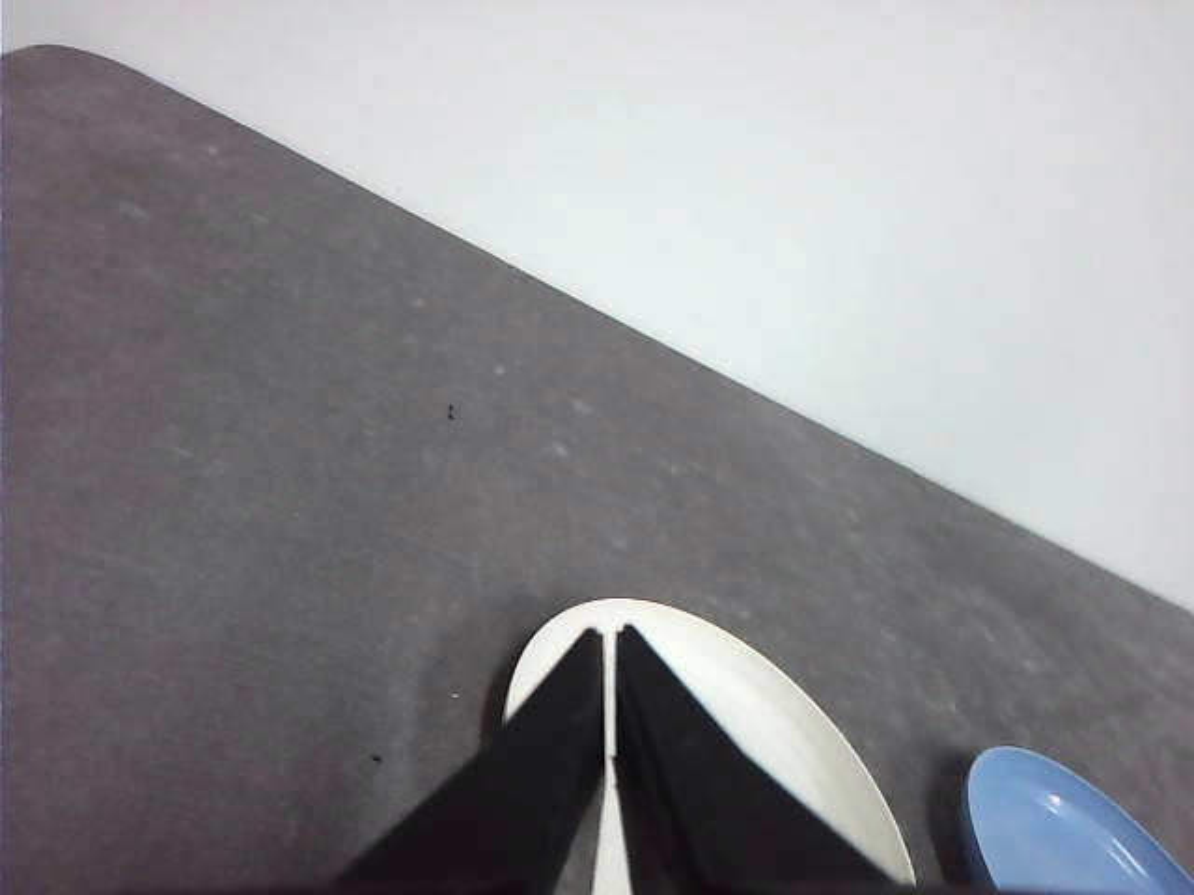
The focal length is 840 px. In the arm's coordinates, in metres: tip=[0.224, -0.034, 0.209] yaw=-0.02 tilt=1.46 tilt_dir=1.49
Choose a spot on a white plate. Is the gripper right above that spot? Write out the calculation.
White plate: at (769, 716)
Going straight down, the gripper lands: below the picture
Gap right in the picture ≈ 0.184 m
Gap up in the picture ≈ 0.225 m
Picture right, in the arm's axes = (cos(yaw), sin(yaw)) = (cos(-0.02), sin(-0.02)) = (1.000, -0.020)
Picture up, in the arm's axes = (-sin(yaw), cos(yaw)) = (0.020, 1.000)
Move = gap right × picture right + gap up × picture up = 0.184 × (1.000, -0.020) + 0.225 × (0.020, 1.000) = (0.189, 0.221) m
Target = tip + move = (0.224, -0.034) + (0.189, 0.221) = (0.413, 0.187) m
Distance to move = √(0.189² + 0.221²) = 0.291 m
Lined up (within 0.02 m)? 0.291 ≥ 0.02, so no
